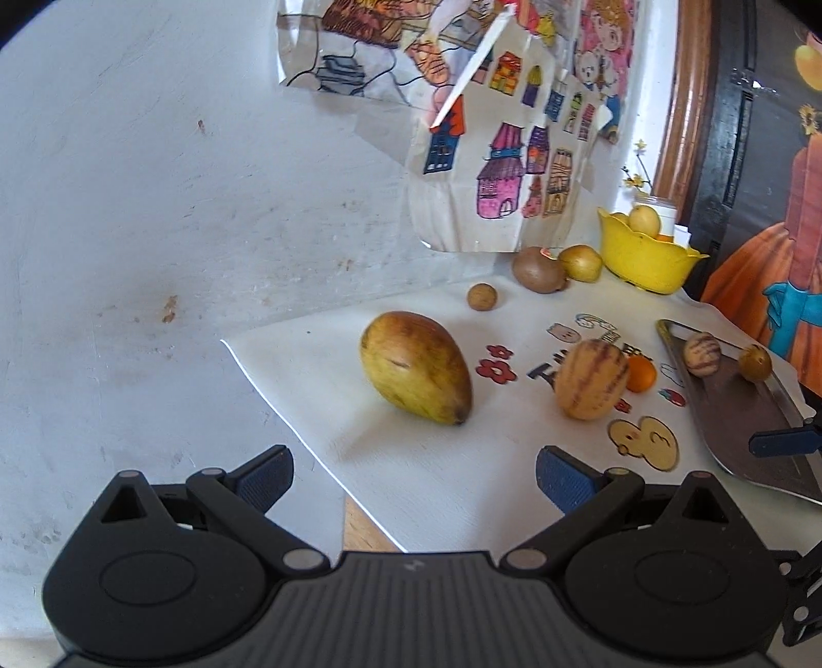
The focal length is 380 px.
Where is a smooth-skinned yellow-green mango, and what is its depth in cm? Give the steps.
Pixel: (414, 366)
Endpoints: (360, 342), (472, 387)
Size in the image = √((472 - 360)² + (387 - 342)²) = 121 px
Actual size ≈ 6.7 cm
Distance from the camera = focal length · actual size / size in the image = 380 · 6.7 / 121 = 21.0 cm
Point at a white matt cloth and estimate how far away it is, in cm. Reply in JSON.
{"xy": [411, 462], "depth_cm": 19.1}
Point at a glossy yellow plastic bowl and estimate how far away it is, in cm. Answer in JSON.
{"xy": [644, 257], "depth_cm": 51.3}
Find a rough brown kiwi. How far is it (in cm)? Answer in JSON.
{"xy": [537, 270], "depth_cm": 42.2}
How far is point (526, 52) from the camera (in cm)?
28.7
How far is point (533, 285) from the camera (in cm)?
43.3
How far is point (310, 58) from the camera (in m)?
0.188
